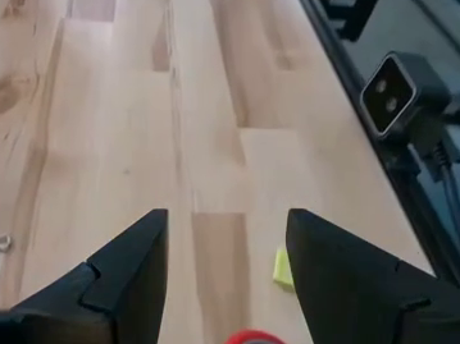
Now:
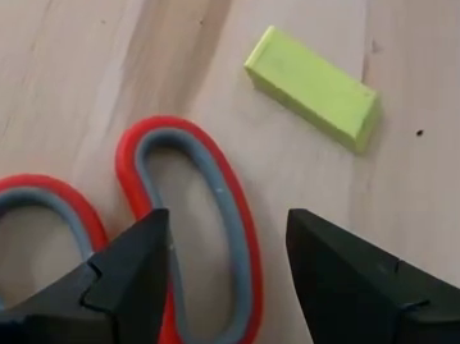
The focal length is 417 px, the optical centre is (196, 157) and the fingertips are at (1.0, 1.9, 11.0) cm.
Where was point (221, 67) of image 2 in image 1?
[257, 282]
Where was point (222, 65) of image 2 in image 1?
[257, 281]
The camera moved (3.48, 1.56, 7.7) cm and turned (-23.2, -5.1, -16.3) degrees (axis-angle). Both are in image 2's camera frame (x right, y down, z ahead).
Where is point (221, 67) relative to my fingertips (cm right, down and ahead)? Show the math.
In image 1: (257, 282)
Lens distortion: small
Without the rotation = (257, 282) rotated by (23.2, 5.1, 16.3) degrees = (279, 129)
Parallax in y = 129 - 67 = 62 px
Pixels from centre = 129 - 157 = -28 px
Depth = (focal length * move down - pixels from centre * move ahead) / parallax = (417 * 1.56 - (-28) * 7.7) / 62 = (650.52 - (-215.6)) / 62 = 866.12 / 62 = 14.0 cm
Right of the camera = (x - centre x) * depth / focal length = (221 - 196) * 14.0 / 417 = 0.8 cm
Down from the camera = (y - centre y) * depth / focal length = (67 - 157) * 14.0 / 417 = -3.0 cm
From the fingertips = (right, down, depth) - fingertips = (0.8, -3.0, 14.0) - (1.0, 1.9, 11.0) = (-0.2, -4.9, 3.0) cm
Would the fingertips close on that exact spot? no
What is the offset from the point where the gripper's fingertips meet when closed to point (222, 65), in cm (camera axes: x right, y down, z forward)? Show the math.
In image 1: (257, 281)
Lens distortion: small
Without the rotation = (257, 281) rotated by (23.2, 5.1, 16.3) degrees = (279, 128)
Parallax in y = 128 - 65 = 63 px
Pixels from centre = 128 - 157 = -29 px
Depth = (focal length * move down - pixels from centre * move ahead) / parallax = (417 * 1.56 - (-29) * 7.7) / 63 = (650.52 - (-223.3)) / 63 = 873.82 / 63 = 13.9 cm
Right of the camera = (x - centre x) * depth / focal length = (222 - 196) * 13.9 / 417 = 0.9 cm
Down from the camera = (y - centre y) * depth / focal length = (65 - 157) * 13.9 / 417 = -3.1 cm
From the fingertips = (right, down, depth) - fingertips = (0.9, -3.1, 13.9) - (1.0, 1.9, 11.0) = (-0.1, -5.0, 2.9) cm
Would the fingertips close on that exact spot? no
